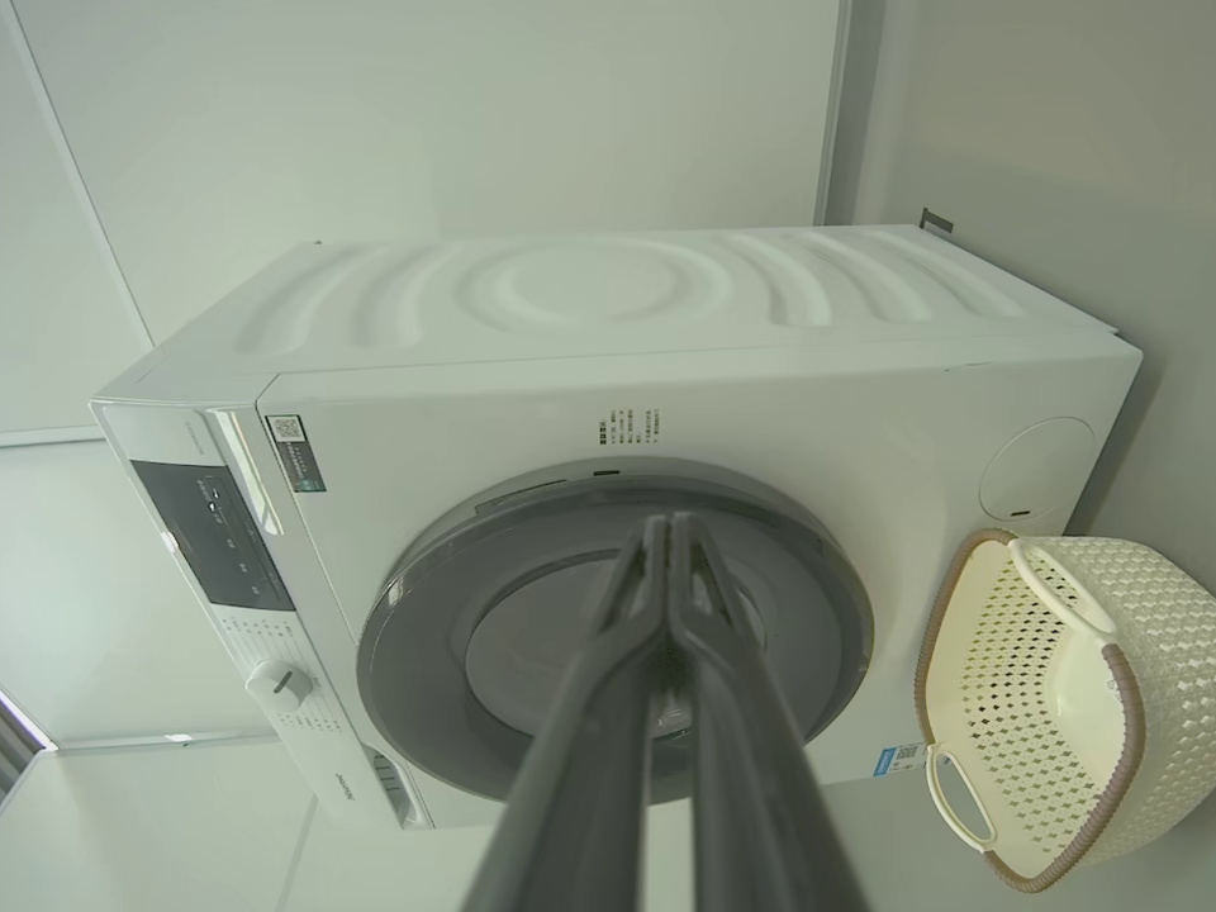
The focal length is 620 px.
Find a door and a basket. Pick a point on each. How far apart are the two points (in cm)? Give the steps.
Door: at (423, 633), depth ≈ 51.0 cm
Basket: at (1198, 684), depth ≈ 39.9 cm
Offset across the image ≈ 55.0 cm
Depth offset = 51.0 - 39.9 = 11.1 cm
Straight-line distance = √(offset across the image² + depth offset²) = √(55.0² + 11.1²) = 56.1 cm
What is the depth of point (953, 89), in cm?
76.2
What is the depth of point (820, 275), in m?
0.632
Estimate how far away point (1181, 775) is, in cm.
39.6
